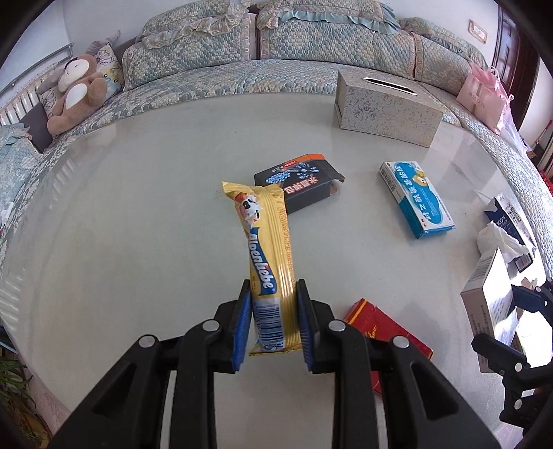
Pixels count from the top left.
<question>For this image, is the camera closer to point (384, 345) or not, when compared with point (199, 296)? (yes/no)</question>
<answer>Yes</answer>
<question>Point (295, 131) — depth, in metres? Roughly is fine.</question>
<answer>0.32 meters</answer>
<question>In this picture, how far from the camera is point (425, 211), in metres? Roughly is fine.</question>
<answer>0.20 meters</answer>
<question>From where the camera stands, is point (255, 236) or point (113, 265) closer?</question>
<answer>Point (255, 236)</answer>
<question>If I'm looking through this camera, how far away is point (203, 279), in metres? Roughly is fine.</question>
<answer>0.19 meters</answer>
